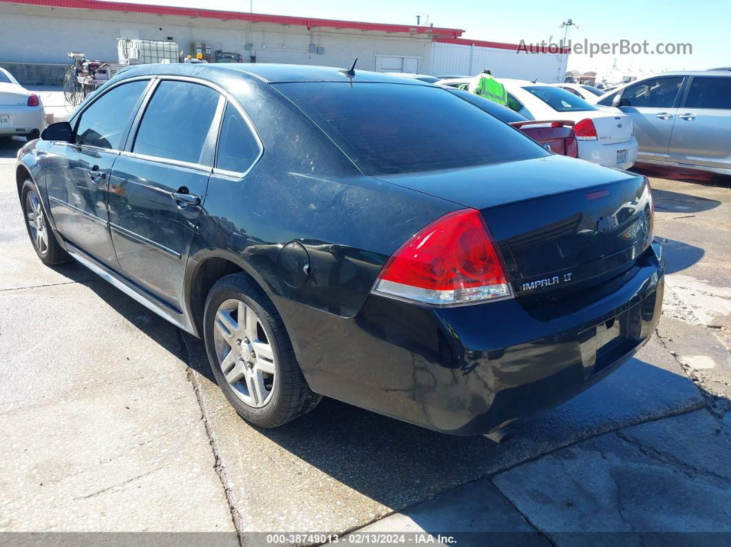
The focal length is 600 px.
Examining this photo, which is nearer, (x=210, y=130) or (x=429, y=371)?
(x=429, y=371)

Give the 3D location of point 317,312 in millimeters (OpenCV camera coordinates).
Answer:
(-183, 147, 2281)

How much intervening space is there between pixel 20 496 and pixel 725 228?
24.0 feet

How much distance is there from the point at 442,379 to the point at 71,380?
2251mm

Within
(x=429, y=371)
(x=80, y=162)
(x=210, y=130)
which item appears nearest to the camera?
(x=429, y=371)

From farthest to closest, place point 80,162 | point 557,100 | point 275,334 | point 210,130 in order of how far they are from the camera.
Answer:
1. point 557,100
2. point 80,162
3. point 210,130
4. point 275,334

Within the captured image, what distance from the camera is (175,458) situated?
2633mm

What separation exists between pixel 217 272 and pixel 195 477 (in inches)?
37.9

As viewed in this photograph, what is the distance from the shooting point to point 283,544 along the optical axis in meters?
2.18

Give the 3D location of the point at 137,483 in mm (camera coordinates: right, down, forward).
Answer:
(-942, 867, 2469)

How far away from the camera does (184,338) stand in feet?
12.6

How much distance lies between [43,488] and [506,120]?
530 cm

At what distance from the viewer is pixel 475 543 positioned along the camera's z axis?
2201mm

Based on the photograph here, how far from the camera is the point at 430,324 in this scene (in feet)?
6.57

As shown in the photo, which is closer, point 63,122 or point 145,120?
point 145,120

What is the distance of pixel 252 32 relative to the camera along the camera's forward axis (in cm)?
3262

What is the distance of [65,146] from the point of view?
4223 millimetres

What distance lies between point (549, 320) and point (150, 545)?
1.65 meters

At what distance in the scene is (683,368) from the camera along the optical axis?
11.8 feet

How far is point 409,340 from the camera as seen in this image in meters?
2.06

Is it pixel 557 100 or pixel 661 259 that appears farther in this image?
pixel 557 100

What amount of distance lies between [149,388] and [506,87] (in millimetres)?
7847

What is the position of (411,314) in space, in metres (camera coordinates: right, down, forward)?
(0.16, 0.14, 2.04)
